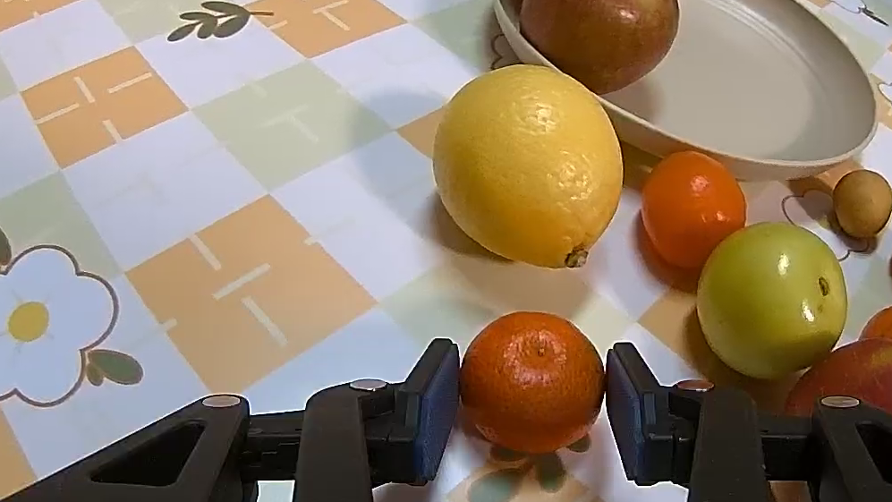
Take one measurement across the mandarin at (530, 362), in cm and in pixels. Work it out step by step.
Real size ≈ 3.4 cm
Edges: (530, 312), (530, 455)
Size in pixels = 455 − 312 = 143 px
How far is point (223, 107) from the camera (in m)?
0.23
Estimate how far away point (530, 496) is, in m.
0.16
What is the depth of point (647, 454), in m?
0.11
